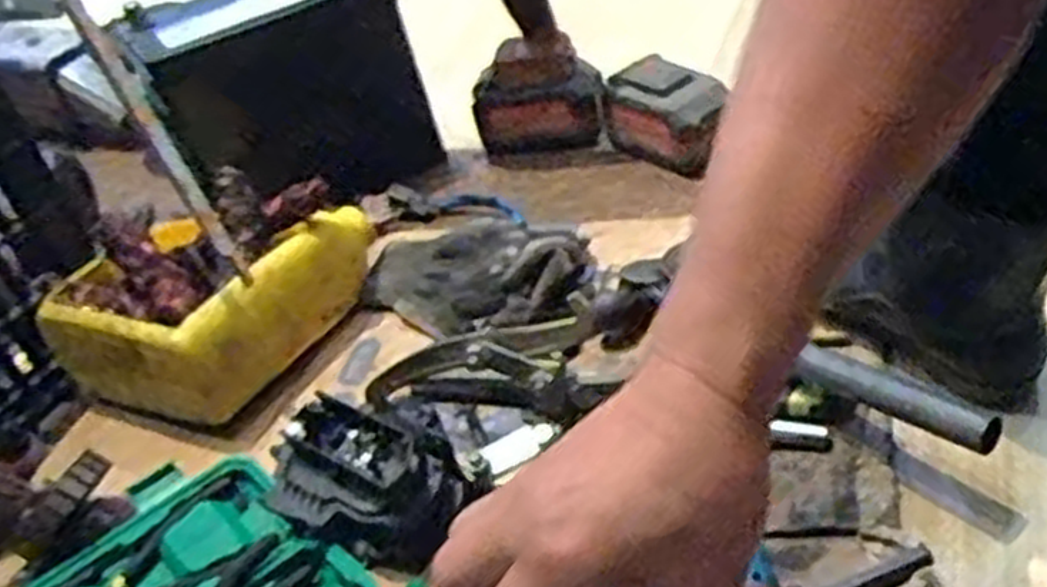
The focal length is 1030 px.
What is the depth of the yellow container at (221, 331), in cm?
84.6
